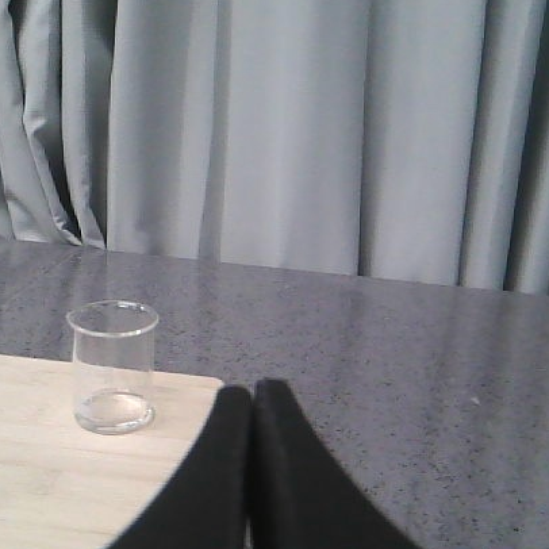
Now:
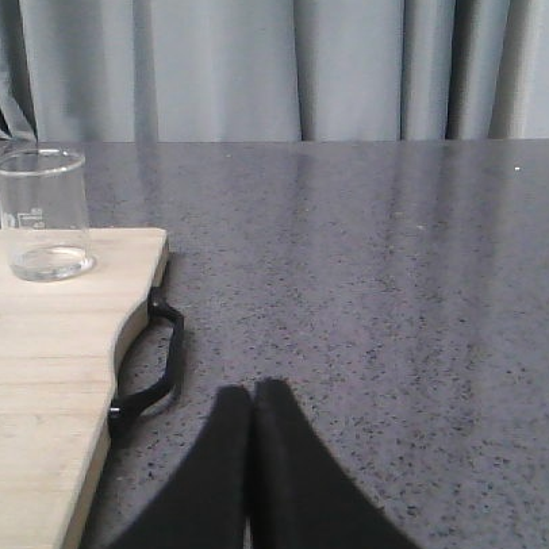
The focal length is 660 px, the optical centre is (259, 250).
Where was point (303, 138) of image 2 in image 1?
[360, 272]
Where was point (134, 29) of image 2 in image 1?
[210, 156]
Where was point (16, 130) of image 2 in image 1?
[88, 237]
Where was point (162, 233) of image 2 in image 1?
[220, 385]
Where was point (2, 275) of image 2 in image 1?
[65, 420]
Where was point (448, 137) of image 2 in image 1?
[506, 287]
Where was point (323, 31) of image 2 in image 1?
[389, 176]
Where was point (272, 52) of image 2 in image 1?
[338, 190]
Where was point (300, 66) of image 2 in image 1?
[364, 205]
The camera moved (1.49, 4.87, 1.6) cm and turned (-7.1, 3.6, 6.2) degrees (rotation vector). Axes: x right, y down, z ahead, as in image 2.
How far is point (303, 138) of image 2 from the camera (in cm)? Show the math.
In image 1: (360, 272)
Lens distortion: small
Without the rotation = (360, 272) rotated by (7.1, -3.6, -6.2) degrees = (316, 182)
Shift in y = 182 - 138 = 44 px
Pixels from centre = 182 - 250 = -68 px
Depth = (focal length * move down - pixels from centre * move ahead) / shift = (660 * 4.87 - (-68) * 1.6) / 44 = (3214.2 - (-108.8)) / 44 = 3323 / 44 = 75.5 cm
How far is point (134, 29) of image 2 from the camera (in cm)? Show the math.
In image 1: (210, 156)
Lens distortion: small
Without the rotation = (210, 156) rotated by (7.1, -3.6, -6.2) degrees = (152, 78)
Shift in y = 78 - 29 = 49 px
Pixels from centre = 78 - 250 = -172 px
Depth = (focal length * move down - pixels from centre * move ahead) / shift = (660 * 4.87 - (-172) * 1.6) / 49 = (3214.2 - (-275.2)) / 49 = 3489.4 / 49 = 71.2 cm
